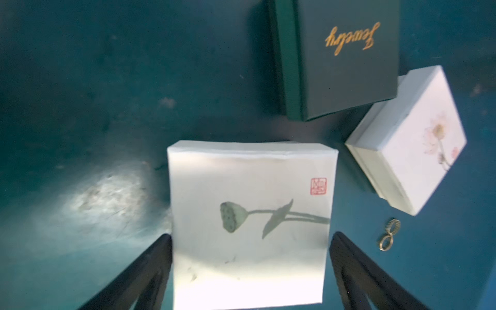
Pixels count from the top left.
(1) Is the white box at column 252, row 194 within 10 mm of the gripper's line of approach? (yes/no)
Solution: No
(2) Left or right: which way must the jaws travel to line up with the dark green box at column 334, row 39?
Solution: Right
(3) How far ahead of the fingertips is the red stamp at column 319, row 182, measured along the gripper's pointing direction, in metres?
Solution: Roughly 0.016 m
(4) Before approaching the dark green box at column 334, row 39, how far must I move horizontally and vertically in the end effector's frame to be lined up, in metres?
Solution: Right: 0.053 m / up: 0.097 m
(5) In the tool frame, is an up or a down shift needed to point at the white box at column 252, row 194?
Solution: Up
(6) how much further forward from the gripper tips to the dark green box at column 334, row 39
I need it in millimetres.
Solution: Roughly 62 mm
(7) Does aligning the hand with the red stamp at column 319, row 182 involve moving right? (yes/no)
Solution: Yes
